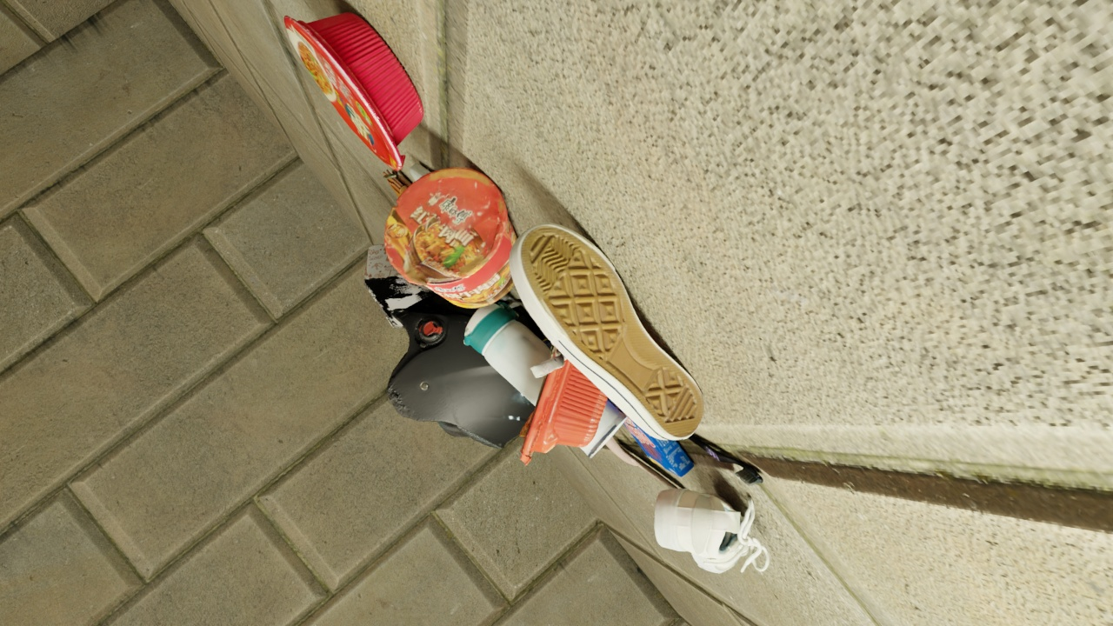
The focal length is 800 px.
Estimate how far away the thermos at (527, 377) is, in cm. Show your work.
Edge pixels: (470, 318), (607, 444)
Physical span parallel to the image plane ≈ 22.7 cm
Span in pixels = √((607 - 470)² + (444 - 318)²) = 186 px
Depth = focal length · physical span / span in pixels = 800 · 22.7 / 186 = 97.6 cm
